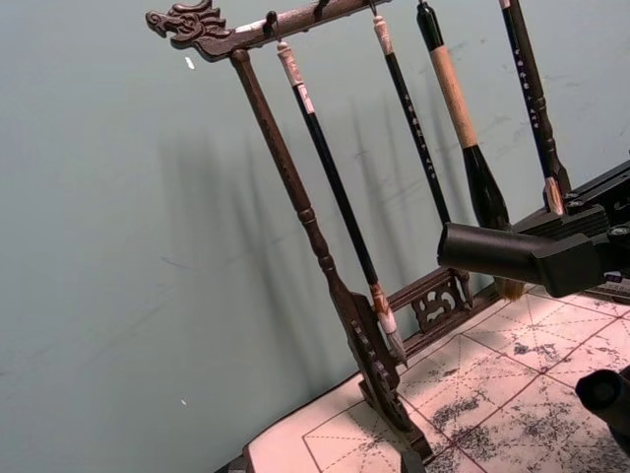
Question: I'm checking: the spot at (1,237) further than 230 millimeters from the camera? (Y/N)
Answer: Y

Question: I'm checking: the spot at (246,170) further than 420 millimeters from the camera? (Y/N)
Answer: Y

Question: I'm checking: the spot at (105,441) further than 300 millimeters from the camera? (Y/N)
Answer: Y

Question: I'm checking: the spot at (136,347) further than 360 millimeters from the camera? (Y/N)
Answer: Y

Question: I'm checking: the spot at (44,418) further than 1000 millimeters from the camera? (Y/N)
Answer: N

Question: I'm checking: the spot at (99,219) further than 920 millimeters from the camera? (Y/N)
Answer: N

